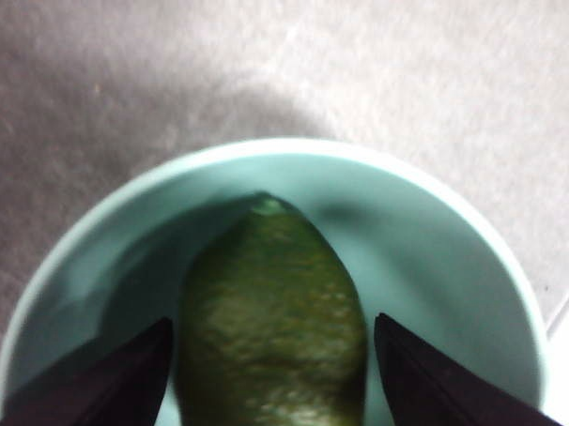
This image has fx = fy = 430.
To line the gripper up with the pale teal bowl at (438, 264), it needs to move 4cm right.
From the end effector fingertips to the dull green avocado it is 3cm.
